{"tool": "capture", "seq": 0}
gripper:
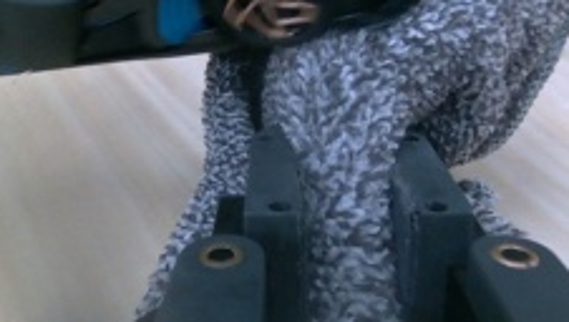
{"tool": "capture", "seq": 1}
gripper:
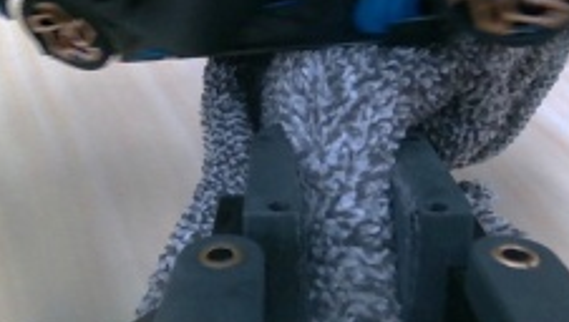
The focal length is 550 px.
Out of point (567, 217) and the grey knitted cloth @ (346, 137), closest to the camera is the grey knitted cloth @ (346, 137).
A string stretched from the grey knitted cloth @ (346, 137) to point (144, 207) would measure 13.2 centimeters.
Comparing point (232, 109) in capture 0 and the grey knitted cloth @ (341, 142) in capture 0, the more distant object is point (232, 109) in capture 0.
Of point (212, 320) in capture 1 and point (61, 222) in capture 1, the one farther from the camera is point (61, 222) in capture 1.
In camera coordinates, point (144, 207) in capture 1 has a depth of 20.2 centimeters.
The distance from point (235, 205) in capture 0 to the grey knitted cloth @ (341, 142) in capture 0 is 1.9 centimeters.
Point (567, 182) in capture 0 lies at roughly 17.4 centimeters from the camera.
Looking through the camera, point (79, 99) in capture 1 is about 24.1 centimeters away.
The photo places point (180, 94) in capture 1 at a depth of 22.8 centimeters.
